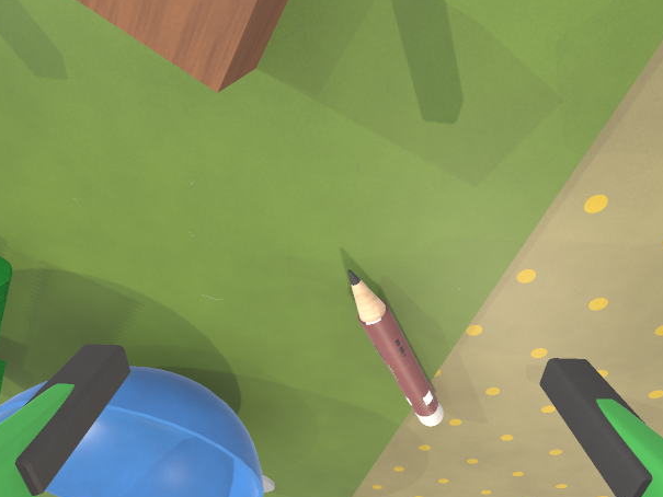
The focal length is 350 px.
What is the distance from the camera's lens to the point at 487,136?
0.114 m

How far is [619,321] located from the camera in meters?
0.158

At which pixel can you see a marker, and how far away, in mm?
(396, 353), 159 mm

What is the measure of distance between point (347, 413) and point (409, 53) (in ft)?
0.644

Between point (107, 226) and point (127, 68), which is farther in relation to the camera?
point (107, 226)

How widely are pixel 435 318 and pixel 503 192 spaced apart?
6.7 centimetres

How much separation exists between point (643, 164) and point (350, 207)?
0.100 metres

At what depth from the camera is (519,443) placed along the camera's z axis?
8.87 inches

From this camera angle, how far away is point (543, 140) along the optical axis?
0.113m

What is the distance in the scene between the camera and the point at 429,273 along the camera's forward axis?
0.149 metres

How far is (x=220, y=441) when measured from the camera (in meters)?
0.164

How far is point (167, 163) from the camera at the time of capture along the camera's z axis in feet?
0.427

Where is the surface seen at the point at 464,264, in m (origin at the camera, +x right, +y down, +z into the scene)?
(0.055, 0.007, 0.144)

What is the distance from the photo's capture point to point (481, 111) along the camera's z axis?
11.0cm

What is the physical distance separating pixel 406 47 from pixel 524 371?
0.550 feet

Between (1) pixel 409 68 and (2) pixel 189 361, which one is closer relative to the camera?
(1) pixel 409 68

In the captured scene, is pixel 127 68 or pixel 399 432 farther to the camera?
pixel 399 432

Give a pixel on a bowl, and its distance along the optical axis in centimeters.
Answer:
[158,453], 24.6 centimeters

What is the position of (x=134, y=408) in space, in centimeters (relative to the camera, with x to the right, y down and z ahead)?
(-8.4, 6.8, 15.1)
